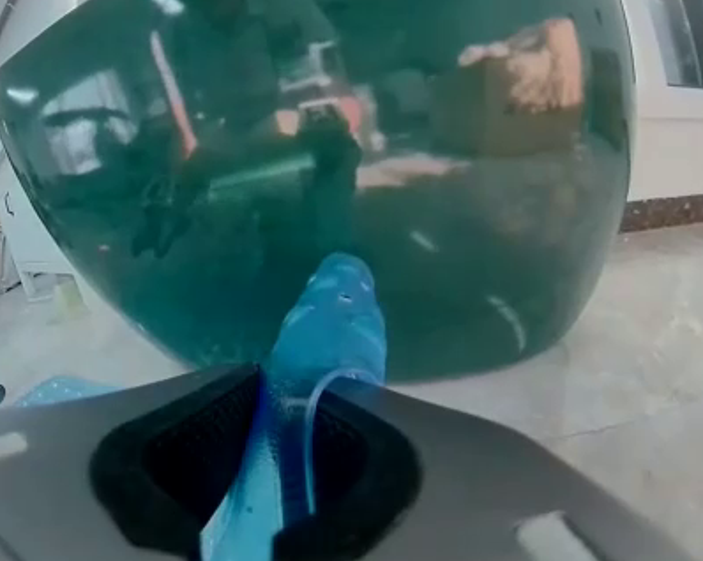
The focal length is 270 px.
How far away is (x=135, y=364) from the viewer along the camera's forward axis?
1.443 ft

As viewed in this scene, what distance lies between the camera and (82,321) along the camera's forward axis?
594 millimetres

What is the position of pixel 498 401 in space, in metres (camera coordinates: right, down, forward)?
(0.193, 0.154, 0.335)

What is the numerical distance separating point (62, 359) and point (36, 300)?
895 mm

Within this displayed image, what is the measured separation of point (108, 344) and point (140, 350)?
0.13 meters

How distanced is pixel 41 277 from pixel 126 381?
5.017 ft

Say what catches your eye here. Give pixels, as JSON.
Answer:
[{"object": "tub", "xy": [320, 129]}]

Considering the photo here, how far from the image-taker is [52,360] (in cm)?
41.0

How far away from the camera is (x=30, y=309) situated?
675 millimetres

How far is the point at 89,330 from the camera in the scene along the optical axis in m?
0.55

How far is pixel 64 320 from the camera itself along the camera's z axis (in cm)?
60.3

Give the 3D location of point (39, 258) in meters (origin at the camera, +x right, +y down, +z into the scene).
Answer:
(-1.317, -0.039, 0.649)

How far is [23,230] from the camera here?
0.60 m

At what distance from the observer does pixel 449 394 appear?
36.3 cm
